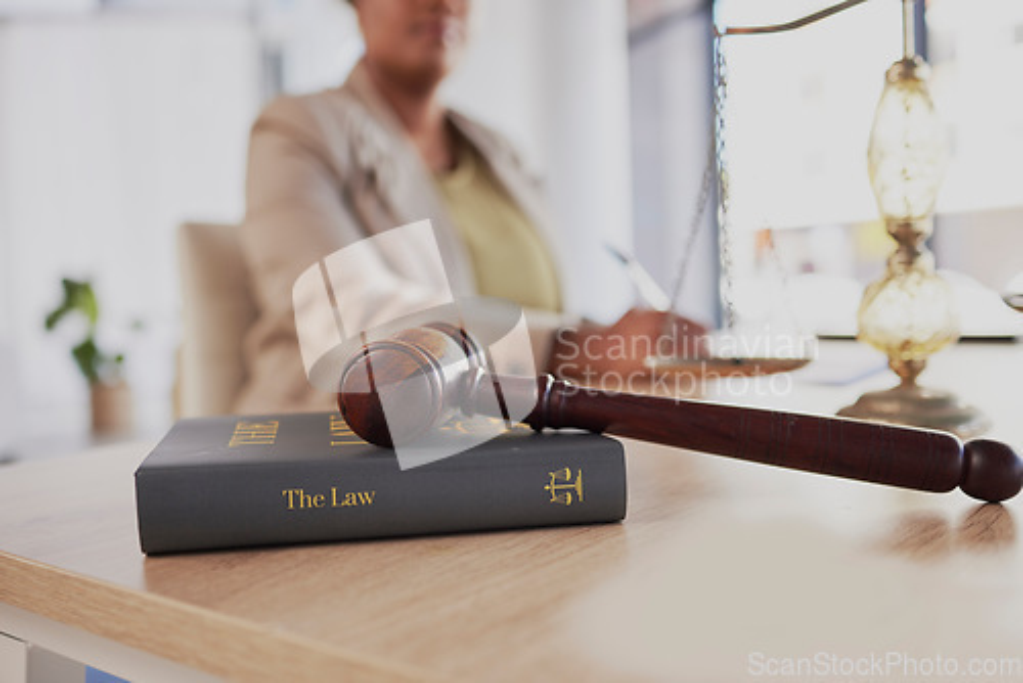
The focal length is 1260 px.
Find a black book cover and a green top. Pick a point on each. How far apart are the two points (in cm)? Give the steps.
Black book cover: pixel (361, 483), depth ≈ 64.1 cm
Green top: pixel (498, 236), depth ≈ 138.8 cm
Gap in the image plane ≈ 19.8 cm
Depth gap = 138.8 − 64.1 = 74.7 cm
Total distance = √(gap in the image plane² + depth gap²) = √(19.8² + 74.7²) = 77.3 cm
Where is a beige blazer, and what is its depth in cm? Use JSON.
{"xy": [342, 205], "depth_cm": 121.3}
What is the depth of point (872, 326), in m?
0.788
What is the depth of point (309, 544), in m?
0.644
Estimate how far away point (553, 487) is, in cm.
65.3
